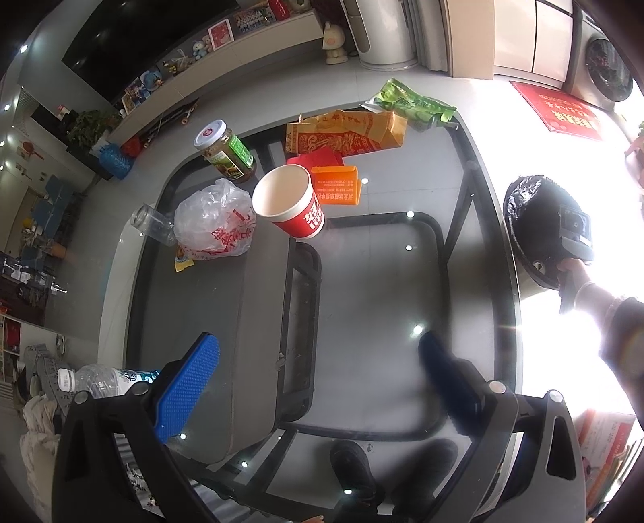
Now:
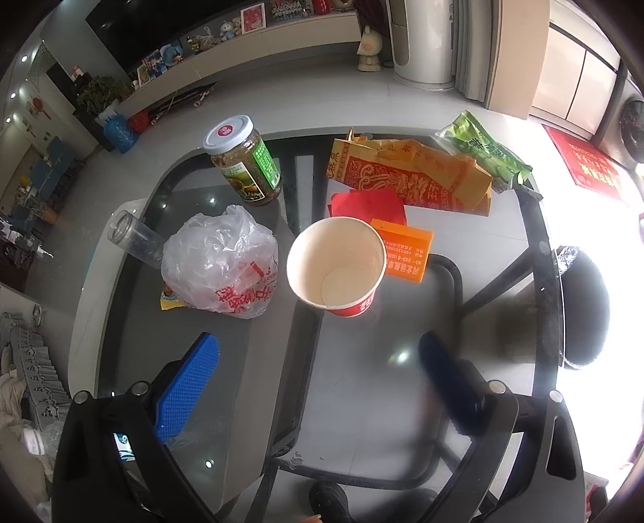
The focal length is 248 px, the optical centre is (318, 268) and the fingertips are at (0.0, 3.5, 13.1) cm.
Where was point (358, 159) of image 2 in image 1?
[304, 133]
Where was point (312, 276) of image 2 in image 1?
[268, 204]
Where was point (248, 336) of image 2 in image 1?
[243, 278]
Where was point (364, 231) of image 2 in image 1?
[299, 171]
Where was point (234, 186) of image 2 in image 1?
[220, 170]
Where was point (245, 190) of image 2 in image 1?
[228, 171]
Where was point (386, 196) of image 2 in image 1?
[324, 153]
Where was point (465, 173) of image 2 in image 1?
[372, 120]
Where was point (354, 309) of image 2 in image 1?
[300, 222]
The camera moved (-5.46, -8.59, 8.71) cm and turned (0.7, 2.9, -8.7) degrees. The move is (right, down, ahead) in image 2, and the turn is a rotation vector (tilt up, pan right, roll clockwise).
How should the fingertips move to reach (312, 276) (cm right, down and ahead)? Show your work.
Same point in image 1: (268, 204)
Lens distortion: too large to triangulate
Estimated depth ≈ 18.0 cm
Right of the camera = (x - centre x) * depth / focal length = (312 - 318) * 18.0 / 248 = -0.4 cm
Down from the camera = (y - centre y) * depth / focal length = (276 - 268) * 18.0 / 248 = 0.6 cm
From the fingertips = (right, down, depth) - fingertips = (-0.4, 0.6, 18.0) - (0.0, 3.5, 13.1) = (-0.4, -2.9, 4.9) cm
Would the fingertips close on that exact spot? no
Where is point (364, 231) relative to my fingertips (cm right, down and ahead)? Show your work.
Same point in image 1: (299, 171)
Lens distortion: small
Corrected for the turn = (299, 171) rotated by (-0.7, -2.9, 8.7) degrees = (301, 171)
Disparity in x = 301 - 364 = -63 px
Pixels from centre = 301 - 318 = -17 px
Depth = (focal length * move right - pixels from centre * move ahead) / disparity = (248 * (-5.46) - (-17) * 8.71) / (-63) = (-1354.08 - (-148.07)) / (-63) = -1206.01 / (-63) = 19.1 cm
Right of the camera ≈ 3.7 cm
Down from the camera ≈ -2.9 cm
From the fingertips = (right, down, depth) - fingertips = (3.7, -2.9, 19.1) - (0.0, 3.5, 13.1) = (3.7, -6.4, 6.0) cm
Would the fingertips close on that exact spot? no
